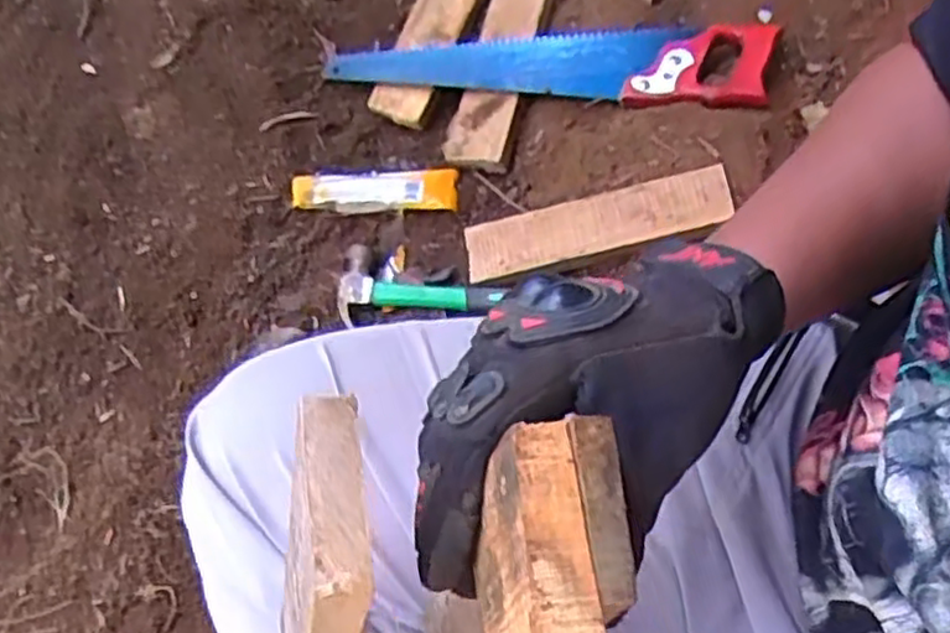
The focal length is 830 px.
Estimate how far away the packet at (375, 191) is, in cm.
84.1
